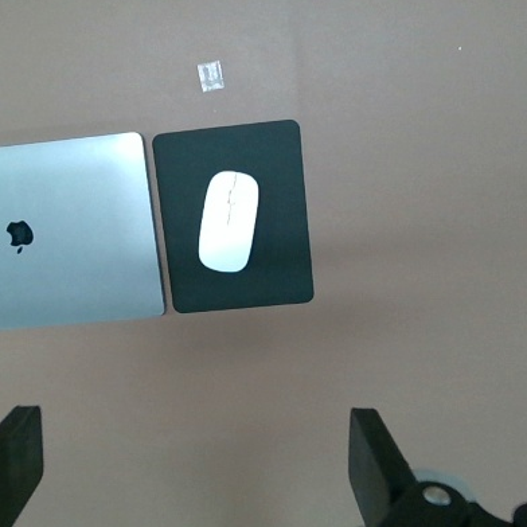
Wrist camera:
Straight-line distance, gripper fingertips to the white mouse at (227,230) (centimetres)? about 42.3 cm
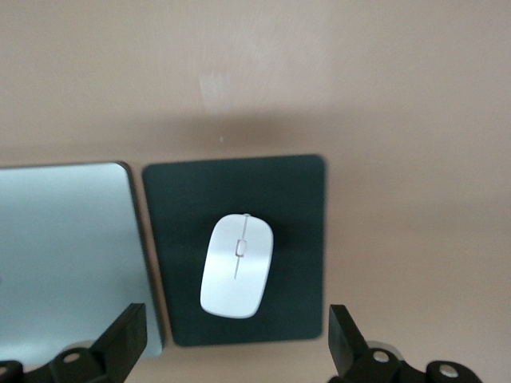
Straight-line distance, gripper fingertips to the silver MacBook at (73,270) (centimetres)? about 20.7 cm
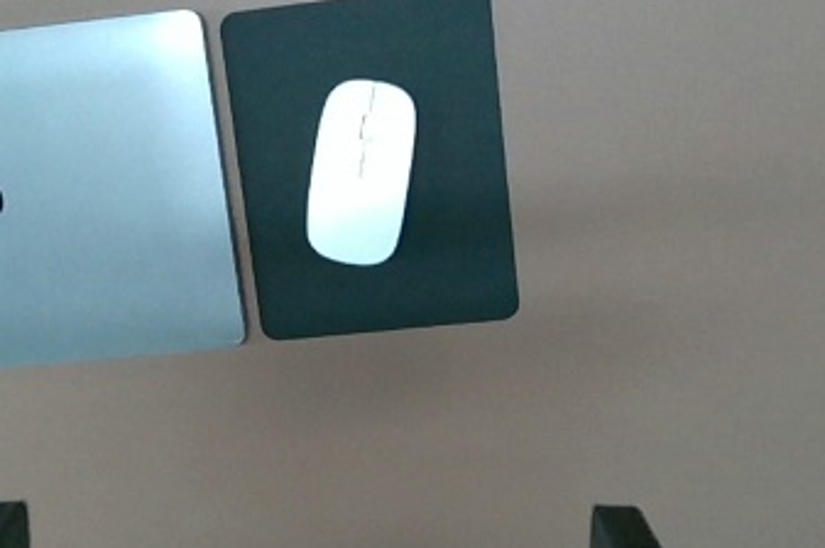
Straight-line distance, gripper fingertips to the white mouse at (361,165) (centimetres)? about 41.9 cm
